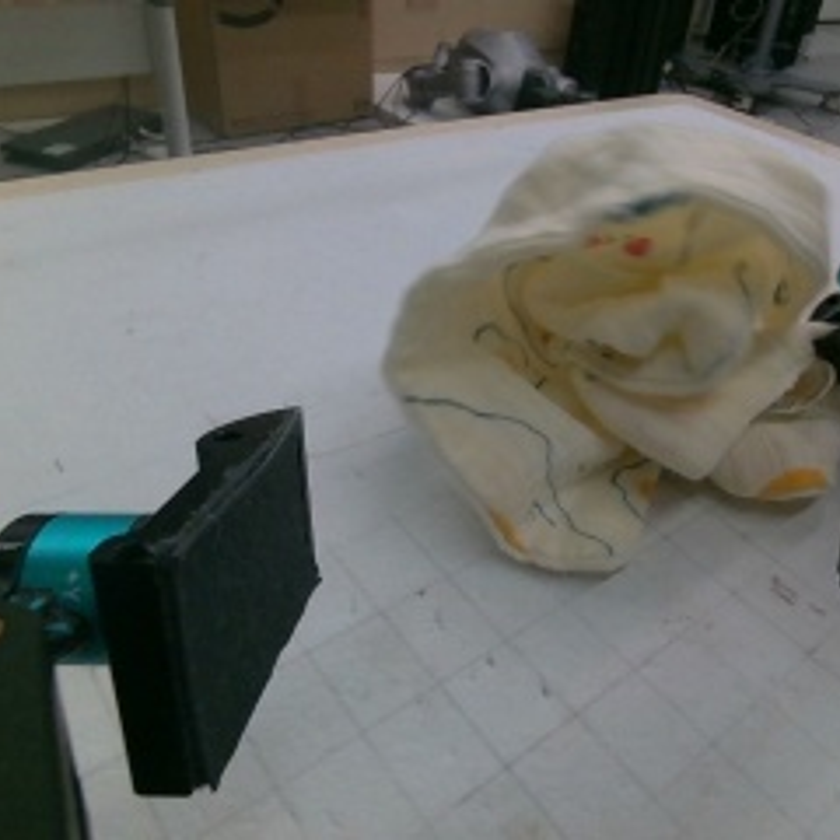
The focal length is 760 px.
**Question:** Tell me the distance from the viewpoint to the cloth. Use centimetres. No need to be exact.
**Answer:** The camera depth at the cloth is 20 cm.

**Question:** open gripper how much for the cloth? Use centimetres. No need to be exact.
**Answer:** A gripper closing on the cloth needs an opening of about 12 cm.

